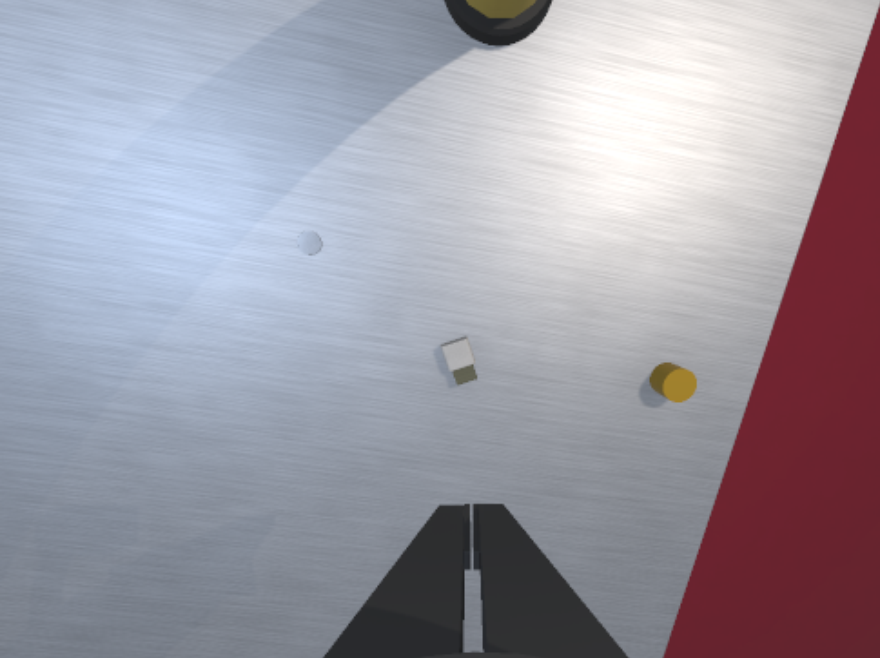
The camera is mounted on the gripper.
For the arm to point straight at the coin, its up/down shift in the gripper's own frame is 0.10 m up.
In this image, the depth of the coin is roughly 0.40 m.
The remaining forward travel before the fingers are even with the plug is 0.28 m.
